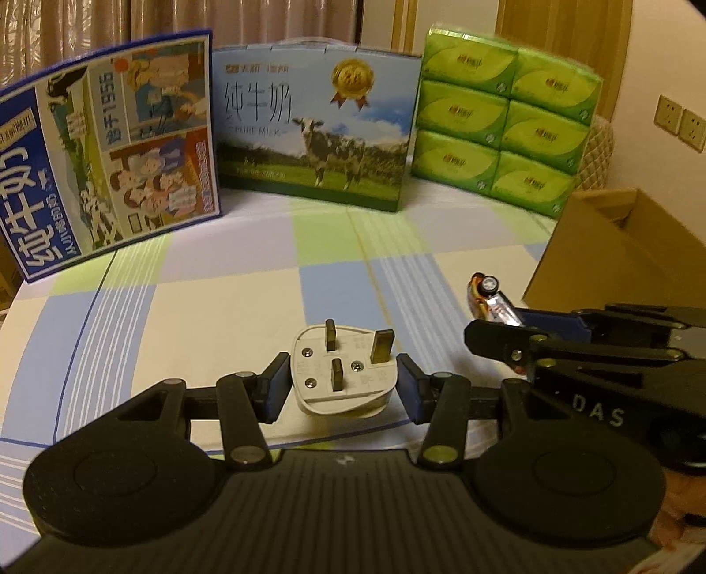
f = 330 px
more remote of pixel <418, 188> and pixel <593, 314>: pixel <418, 188>
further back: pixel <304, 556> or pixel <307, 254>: pixel <307, 254>
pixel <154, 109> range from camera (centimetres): 25.5
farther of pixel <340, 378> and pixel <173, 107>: pixel <173, 107>
